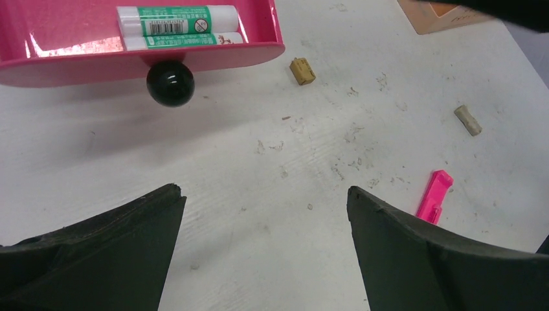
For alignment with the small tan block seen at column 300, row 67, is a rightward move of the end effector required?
Yes.

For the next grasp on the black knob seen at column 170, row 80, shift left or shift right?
Left.

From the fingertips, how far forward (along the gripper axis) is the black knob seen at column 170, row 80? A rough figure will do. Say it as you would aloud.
Seven centimetres.

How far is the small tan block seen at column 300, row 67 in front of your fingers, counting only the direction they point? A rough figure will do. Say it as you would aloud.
Twenty-four centimetres.

